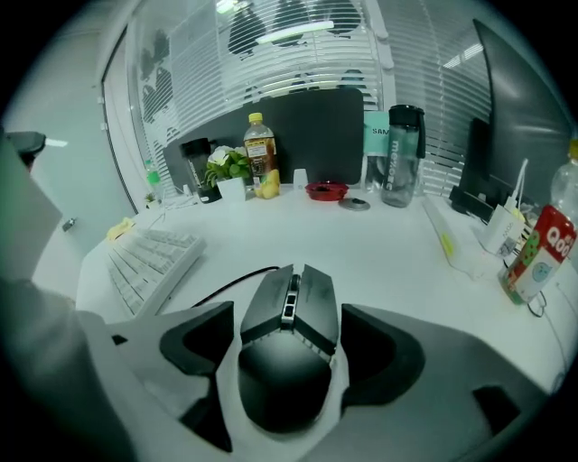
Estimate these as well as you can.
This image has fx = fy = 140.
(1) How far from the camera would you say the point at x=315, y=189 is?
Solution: It's 12.8 in away.
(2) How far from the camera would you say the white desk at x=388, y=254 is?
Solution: It's 5.9 in away.
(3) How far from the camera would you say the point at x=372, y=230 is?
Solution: It's 7.6 in away.
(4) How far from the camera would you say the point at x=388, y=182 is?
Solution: It's 9.1 in away.
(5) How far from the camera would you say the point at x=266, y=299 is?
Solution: It's 3.7 in away.
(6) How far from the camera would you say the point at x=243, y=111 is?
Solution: It's 11.5 in away.
